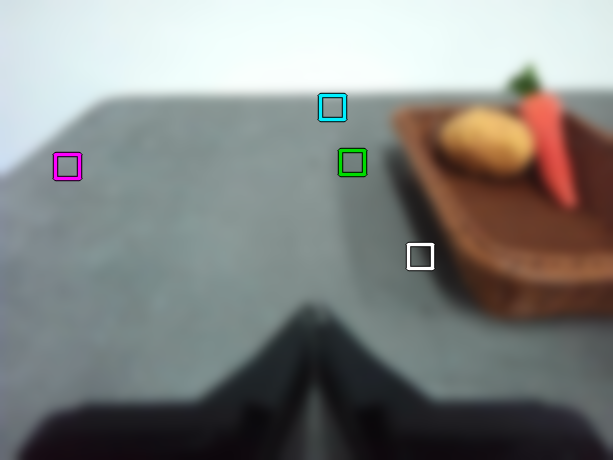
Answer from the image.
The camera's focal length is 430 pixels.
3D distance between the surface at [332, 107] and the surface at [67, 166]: 14.8 in
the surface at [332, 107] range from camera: 26.5 in
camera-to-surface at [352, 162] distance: 19.8 in
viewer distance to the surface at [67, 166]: 19.6 in
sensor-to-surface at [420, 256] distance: 13.9 in
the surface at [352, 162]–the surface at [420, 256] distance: 7.3 in
